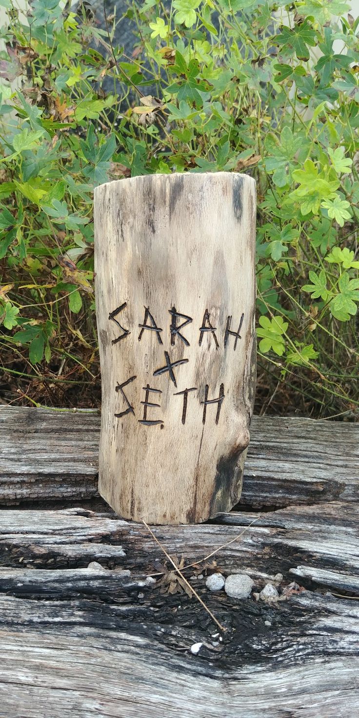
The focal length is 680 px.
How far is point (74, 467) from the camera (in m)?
0.714
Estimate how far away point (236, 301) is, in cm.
61.0
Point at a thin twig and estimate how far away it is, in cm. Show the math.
Pixel: (184, 579)
Endpoints: (142, 520), (223, 630)
Size in the image = √((223 - 142)² + (630 - 520)²) = 137 px
Physical size ≈ 10.7 cm
Distance = focal length × physical size / size in the image = 680 × 10.7 / 137 = 53.1 cm
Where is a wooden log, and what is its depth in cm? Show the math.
Pixel: (175, 342)
Endpoints: (172, 523), (178, 175)
Size in the image = √((178 - 172)² + (523 - 175)²) = 348 px
Physical size ≈ 30.7 cm
Distance = focal length × physical size / size in the image = 680 × 30.7 / 348 = 60.0 cm
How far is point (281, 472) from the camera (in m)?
0.721
